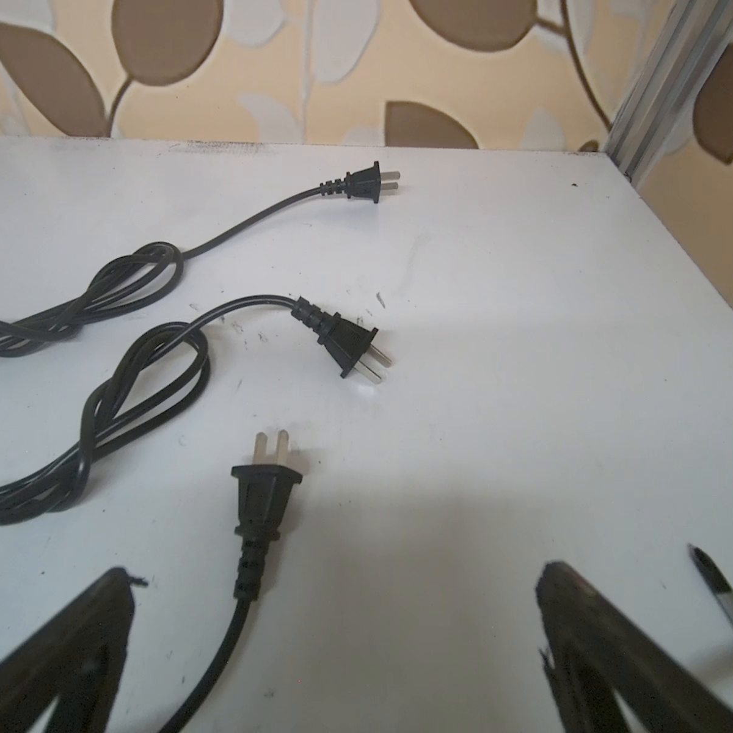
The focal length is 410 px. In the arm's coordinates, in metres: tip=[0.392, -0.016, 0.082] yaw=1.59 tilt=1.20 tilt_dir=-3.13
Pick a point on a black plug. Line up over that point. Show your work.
Black plug: at (266, 479)
Spot straight below the gripper: (325, 654)
Error right in the picture ≈ -0.025 m
Error up in the picture ≈ 0.055 m
Picture right, in the arm's axes = (cos(yaw), sin(yaw)) = (cos(1.59), sin(1.59)) = (-0.019, 1.000)
Picture up, in the arm's axes = (-sin(yaw), cos(yaw)) = (-1.000, -0.019)
Move = error right × picture right + error up × picture up = -0.025 × (-0.019, 1.000) + 0.055 × (-1.000, -0.019) = (-0.055, -0.026) m
Goal = tip + move = (0.392, -0.016) + (-0.055, -0.026) = (0.337, -0.042) m
Distance to move = √((-0.055)² + (-0.026)²) = 0.061 m
Lined up before moving (within 0.02 m)? 0.061 ≥ 0.02, so no
